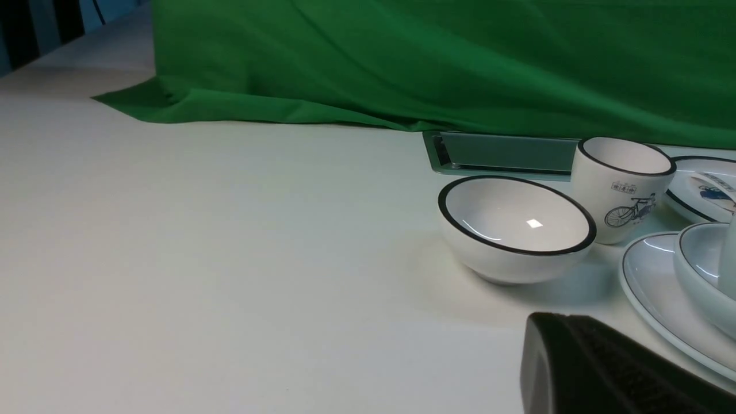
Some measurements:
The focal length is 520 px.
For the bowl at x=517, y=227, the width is 11 centimetres.
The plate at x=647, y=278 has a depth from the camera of 39 centimetres.
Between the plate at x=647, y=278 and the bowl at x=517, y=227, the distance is 10 centimetres.
